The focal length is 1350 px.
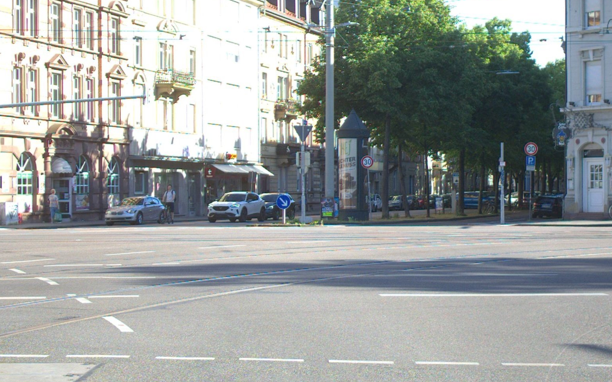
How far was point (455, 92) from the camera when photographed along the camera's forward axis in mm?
68779

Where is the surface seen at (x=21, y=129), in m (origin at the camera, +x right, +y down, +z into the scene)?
(-13.41, -2.89, 63.63)

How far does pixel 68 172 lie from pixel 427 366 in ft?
200

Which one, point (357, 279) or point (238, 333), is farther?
point (357, 279)

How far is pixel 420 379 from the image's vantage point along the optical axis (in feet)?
33.0

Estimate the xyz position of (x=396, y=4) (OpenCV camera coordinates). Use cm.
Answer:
(460, -944, 6839)

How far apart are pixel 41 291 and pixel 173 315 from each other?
3.44m

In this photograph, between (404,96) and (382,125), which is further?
(382,125)

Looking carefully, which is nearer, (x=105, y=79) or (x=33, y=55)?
(x=33, y=55)

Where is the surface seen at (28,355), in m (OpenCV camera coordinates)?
(-2.28, 1.34, 11.08)

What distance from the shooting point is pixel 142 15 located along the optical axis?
253 ft

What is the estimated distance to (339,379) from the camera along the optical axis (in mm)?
9965

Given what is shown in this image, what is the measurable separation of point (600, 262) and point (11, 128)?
44.0m

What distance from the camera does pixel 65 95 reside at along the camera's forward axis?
68956 mm

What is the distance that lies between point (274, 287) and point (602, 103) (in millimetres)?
43252

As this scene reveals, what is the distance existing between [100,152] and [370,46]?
15.9 m

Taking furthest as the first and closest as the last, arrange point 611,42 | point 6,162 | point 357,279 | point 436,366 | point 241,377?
point 6,162 → point 611,42 → point 357,279 → point 436,366 → point 241,377

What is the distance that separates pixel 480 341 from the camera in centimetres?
1243

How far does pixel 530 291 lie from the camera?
17940 millimetres

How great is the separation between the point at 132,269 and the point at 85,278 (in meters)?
1.99

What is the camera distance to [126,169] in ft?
248

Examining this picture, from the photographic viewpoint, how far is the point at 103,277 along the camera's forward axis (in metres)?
19.3

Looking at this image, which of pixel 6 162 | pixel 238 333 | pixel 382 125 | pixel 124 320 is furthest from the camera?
pixel 382 125
